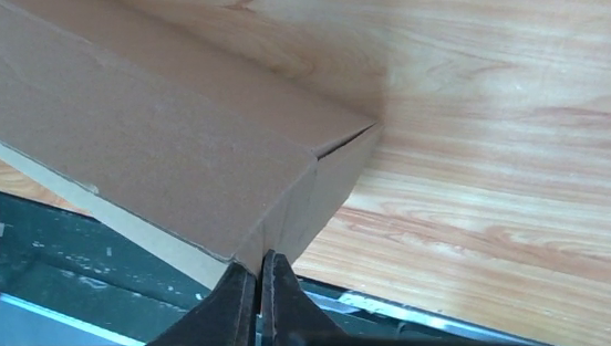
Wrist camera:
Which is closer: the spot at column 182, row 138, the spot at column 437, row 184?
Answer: the spot at column 182, row 138
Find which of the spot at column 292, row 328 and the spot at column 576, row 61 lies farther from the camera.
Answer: the spot at column 576, row 61
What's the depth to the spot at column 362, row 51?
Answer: 33.8 centimeters
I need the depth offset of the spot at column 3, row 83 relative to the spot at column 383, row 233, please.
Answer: -21.0 centimeters
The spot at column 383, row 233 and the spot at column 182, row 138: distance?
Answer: 24.3 centimeters
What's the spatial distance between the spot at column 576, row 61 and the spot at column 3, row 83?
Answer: 31.1 centimeters
